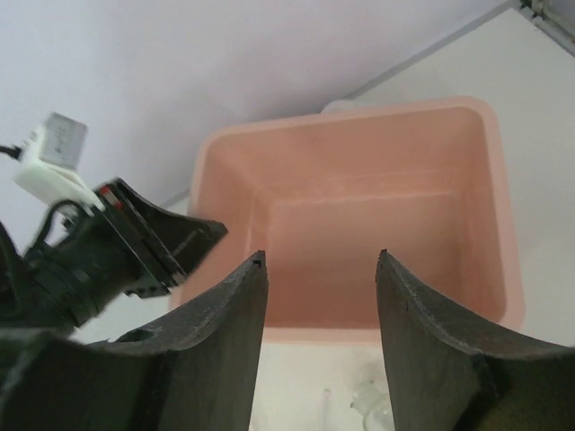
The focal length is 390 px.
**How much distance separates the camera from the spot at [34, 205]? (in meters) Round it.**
0.67

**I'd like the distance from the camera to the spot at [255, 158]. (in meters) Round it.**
0.44

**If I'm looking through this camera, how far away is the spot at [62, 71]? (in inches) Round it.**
20

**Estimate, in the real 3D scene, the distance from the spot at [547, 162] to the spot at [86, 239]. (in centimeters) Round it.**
47

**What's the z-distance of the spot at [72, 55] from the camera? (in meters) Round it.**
0.50

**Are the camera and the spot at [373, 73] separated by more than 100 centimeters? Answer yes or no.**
No.

